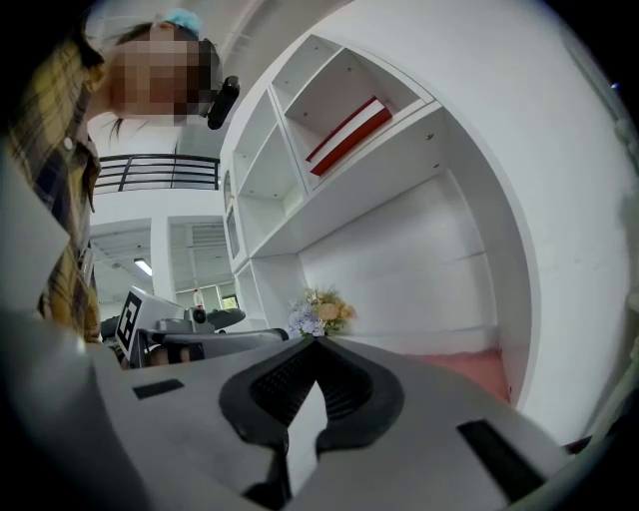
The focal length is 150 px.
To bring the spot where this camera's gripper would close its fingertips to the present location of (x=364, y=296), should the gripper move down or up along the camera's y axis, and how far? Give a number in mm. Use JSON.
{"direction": "down", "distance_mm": 85}

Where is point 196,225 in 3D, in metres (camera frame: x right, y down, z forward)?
(-1.789, -0.482, 1.806)

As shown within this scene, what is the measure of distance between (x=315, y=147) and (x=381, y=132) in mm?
264

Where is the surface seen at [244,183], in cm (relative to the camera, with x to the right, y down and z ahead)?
(-32.5, -32.3, 57.1)

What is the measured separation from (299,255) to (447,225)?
0.623 meters

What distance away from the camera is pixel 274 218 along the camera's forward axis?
2.393 feet

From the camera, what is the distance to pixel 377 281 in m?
0.483

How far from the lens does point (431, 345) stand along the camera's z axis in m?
0.353

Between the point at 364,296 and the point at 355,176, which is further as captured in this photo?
the point at 364,296

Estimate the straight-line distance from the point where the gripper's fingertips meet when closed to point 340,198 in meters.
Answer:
0.305

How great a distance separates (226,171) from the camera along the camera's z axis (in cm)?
73.5

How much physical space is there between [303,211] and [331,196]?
0.077 m

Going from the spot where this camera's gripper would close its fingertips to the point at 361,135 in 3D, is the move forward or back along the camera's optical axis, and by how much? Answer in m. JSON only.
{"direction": "forward", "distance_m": 0.094}

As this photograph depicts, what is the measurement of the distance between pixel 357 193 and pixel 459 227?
27.8cm

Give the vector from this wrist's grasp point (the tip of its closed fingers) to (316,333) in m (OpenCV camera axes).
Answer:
(-0.006, 0.200, 0.369)

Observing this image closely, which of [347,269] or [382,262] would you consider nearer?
[382,262]

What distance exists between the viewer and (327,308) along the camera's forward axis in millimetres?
554

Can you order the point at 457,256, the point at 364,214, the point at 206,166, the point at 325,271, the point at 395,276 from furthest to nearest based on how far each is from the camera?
the point at 206,166 → the point at 325,271 → the point at 364,214 → the point at 395,276 → the point at 457,256

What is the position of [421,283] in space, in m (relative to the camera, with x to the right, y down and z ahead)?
(0.292, 0.074, 0.384)

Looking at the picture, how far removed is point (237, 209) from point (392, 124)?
2.170 ft

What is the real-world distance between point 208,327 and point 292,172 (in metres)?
0.657

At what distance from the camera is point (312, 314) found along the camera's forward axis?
51.6 cm

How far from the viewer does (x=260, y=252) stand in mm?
549

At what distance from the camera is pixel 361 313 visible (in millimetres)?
534

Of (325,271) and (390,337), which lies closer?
(390,337)

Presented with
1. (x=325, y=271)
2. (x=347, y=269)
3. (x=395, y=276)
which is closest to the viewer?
(x=395, y=276)

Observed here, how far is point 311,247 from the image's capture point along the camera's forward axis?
0.697 m
